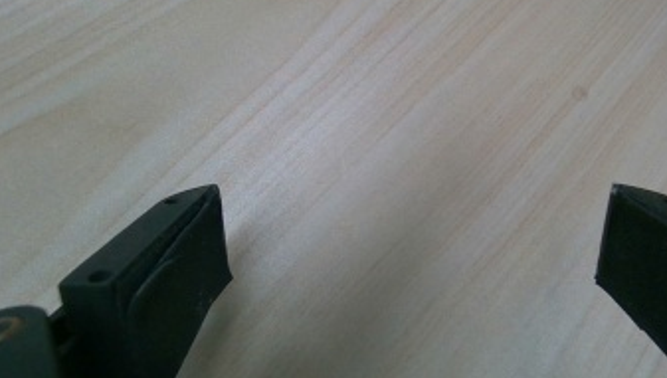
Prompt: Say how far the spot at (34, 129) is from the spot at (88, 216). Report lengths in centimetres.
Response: Between the spot at (34, 129) and the spot at (88, 216), the distance is 3.0 cm.

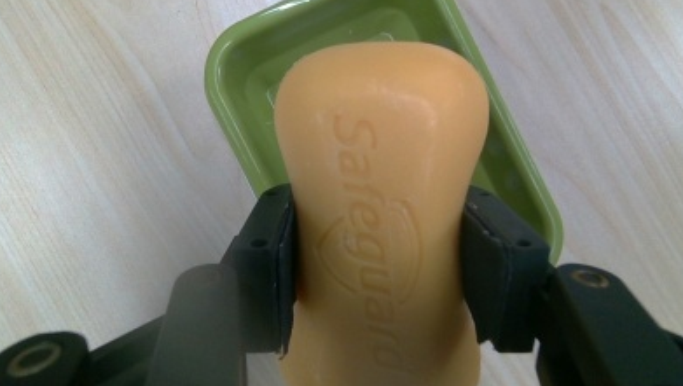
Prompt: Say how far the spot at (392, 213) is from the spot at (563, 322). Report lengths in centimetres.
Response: Between the spot at (392, 213) and the spot at (563, 322), the distance is 3.3 cm.

